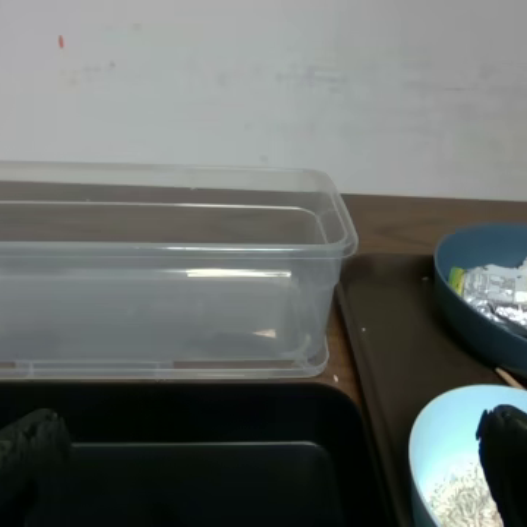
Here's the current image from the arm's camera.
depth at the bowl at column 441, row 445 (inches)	10.2
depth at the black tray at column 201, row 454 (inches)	10.8
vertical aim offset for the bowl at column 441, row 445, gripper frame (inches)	5.1 down
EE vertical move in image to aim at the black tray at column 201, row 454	down
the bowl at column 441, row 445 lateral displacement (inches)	3.7 to the right
